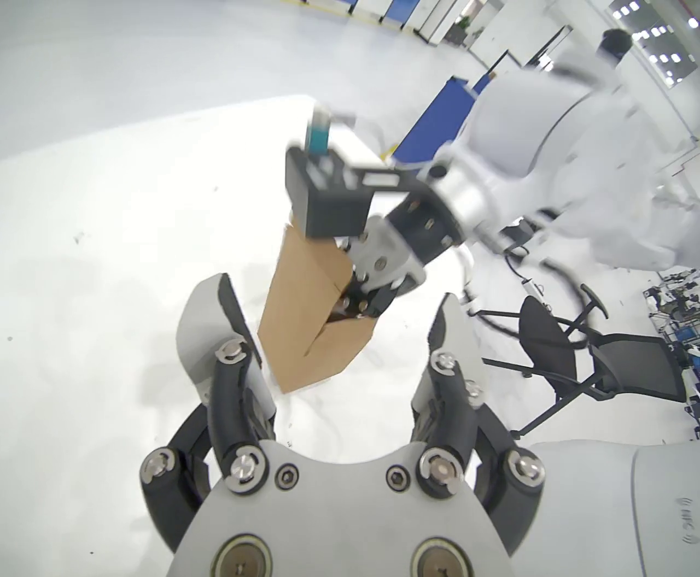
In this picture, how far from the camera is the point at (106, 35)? 127.2cm.
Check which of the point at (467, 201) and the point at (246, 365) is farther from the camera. The point at (467, 201).
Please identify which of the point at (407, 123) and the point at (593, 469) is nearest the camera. The point at (593, 469).
